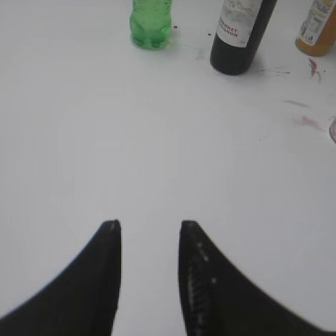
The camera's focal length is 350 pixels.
The TCP must translate sideways to align with the wine bottle at 242,31, by 114 mm right.
The gripper's vertical error to the wine bottle at 242,31, expressed in its own frame, is 61 mm up.
